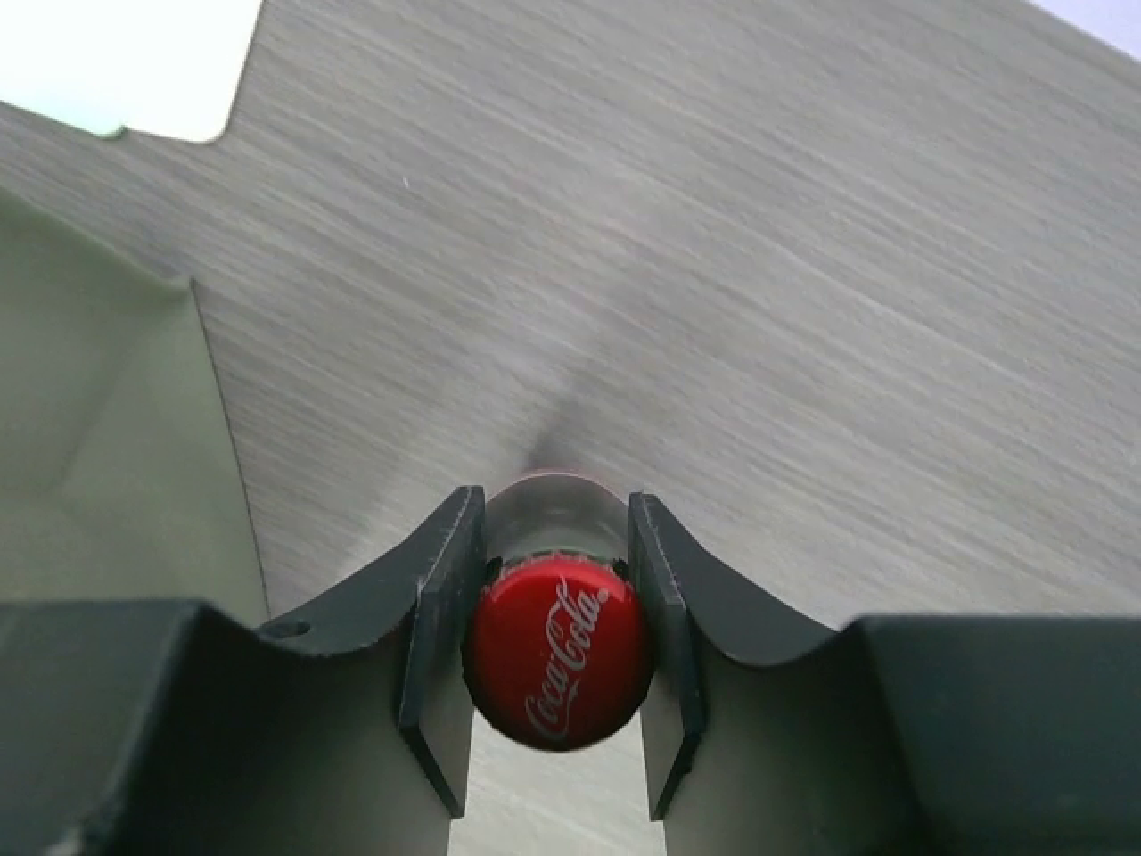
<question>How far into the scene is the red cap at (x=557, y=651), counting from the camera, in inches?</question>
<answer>Approximately 3.9 inches</answer>
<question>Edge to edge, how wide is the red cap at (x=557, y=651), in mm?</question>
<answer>Approximately 27 millimeters</answer>
